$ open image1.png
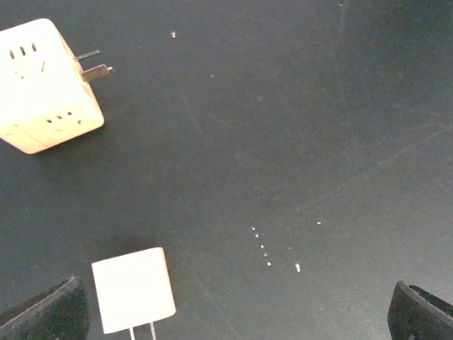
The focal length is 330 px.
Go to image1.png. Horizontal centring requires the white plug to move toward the right.
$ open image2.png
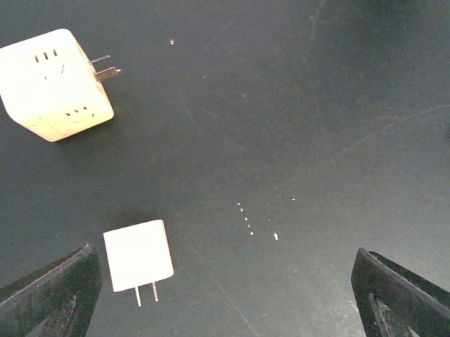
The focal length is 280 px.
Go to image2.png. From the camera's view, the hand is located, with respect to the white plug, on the right.
